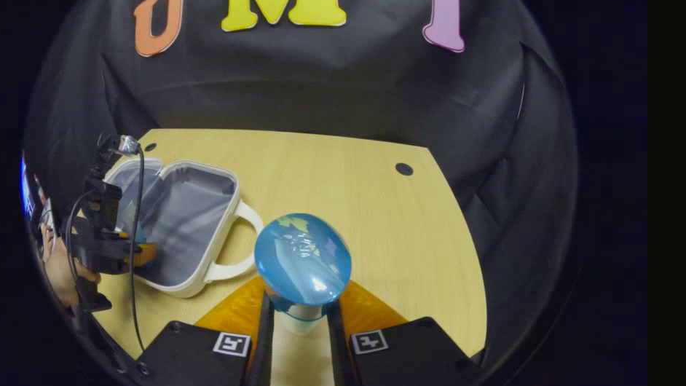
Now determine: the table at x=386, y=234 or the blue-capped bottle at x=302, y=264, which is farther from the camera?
The table
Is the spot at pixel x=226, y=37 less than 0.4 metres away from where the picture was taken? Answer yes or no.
No
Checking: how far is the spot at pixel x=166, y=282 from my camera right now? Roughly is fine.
0.28 metres
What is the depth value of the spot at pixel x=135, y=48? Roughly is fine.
0.46 metres
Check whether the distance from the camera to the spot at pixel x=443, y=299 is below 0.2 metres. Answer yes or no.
No
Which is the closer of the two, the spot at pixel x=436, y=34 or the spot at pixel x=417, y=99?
The spot at pixel x=436, y=34
